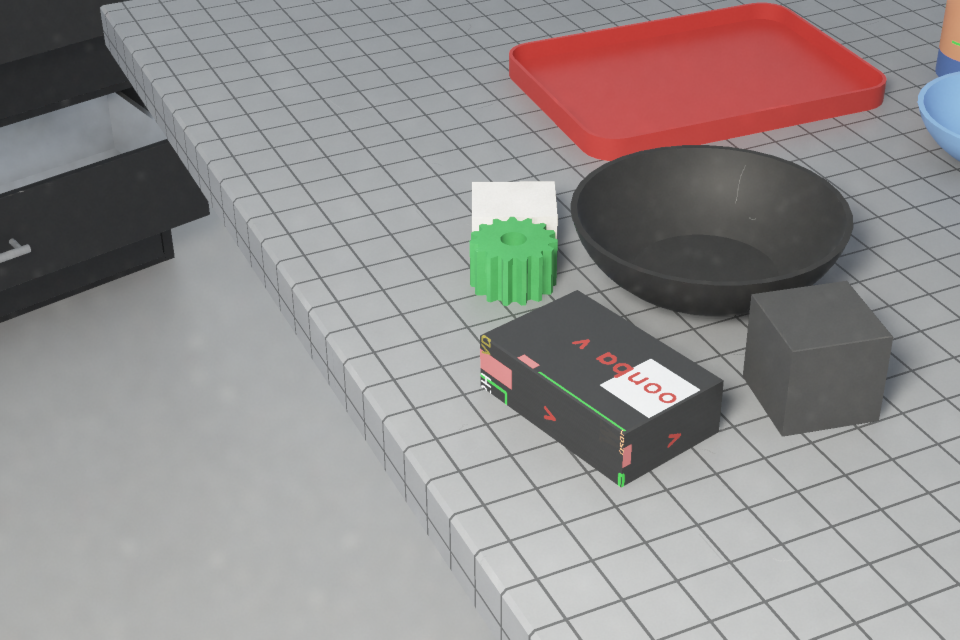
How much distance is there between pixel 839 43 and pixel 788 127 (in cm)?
9.3

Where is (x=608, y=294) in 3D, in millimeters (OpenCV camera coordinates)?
(59, -12, 714)

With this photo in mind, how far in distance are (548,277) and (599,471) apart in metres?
0.13

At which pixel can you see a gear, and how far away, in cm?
[513,261], 69.7 cm

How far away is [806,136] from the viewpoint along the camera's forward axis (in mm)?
843

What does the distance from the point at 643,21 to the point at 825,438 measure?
1.390 feet

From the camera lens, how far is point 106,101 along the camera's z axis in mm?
2319

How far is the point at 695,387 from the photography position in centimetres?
60.7

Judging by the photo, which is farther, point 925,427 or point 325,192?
point 325,192

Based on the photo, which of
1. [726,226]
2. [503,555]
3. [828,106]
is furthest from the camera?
[828,106]

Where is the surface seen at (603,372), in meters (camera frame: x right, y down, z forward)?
(0.049, 0.021, 0.616)

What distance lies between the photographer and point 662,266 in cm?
72.6

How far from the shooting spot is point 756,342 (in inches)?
25.10

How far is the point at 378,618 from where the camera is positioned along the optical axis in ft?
5.79

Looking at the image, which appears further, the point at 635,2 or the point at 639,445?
the point at 635,2

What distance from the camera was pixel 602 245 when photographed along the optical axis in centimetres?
72.1

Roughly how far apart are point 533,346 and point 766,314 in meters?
0.10

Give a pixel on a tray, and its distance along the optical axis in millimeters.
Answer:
(693,79), 897 millimeters

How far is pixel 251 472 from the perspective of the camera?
1.98 m
